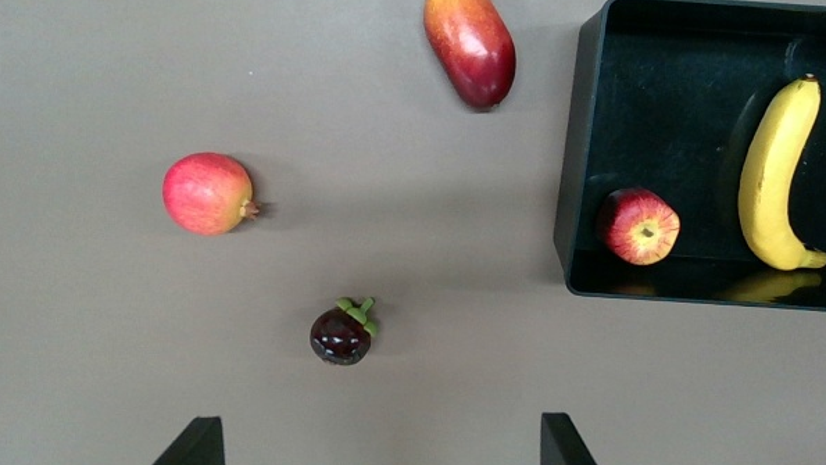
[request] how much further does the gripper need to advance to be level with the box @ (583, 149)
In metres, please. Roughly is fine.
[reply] 0.29
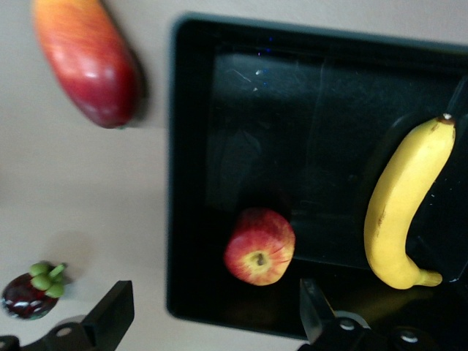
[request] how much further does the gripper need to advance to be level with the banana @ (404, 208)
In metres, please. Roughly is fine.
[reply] 0.09
